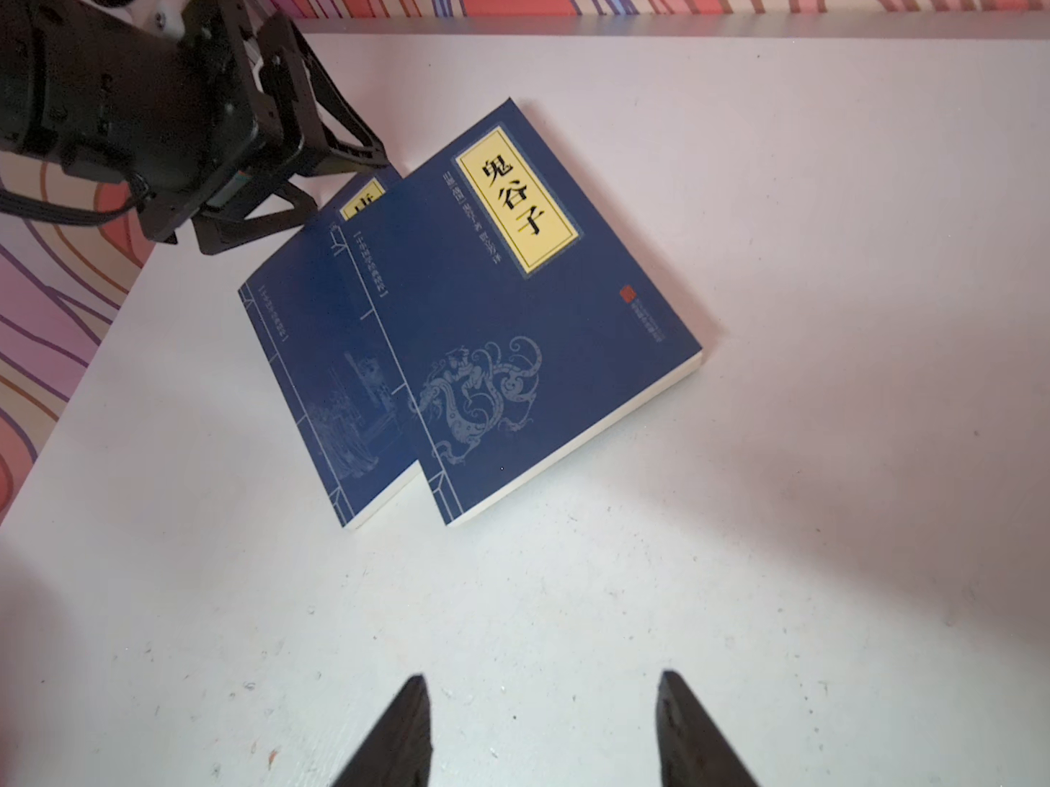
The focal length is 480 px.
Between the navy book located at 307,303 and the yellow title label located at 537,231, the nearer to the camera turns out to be the yellow title label.
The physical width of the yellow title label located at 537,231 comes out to 3 centimetres.
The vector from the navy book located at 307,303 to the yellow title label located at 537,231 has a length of 15 centimetres.
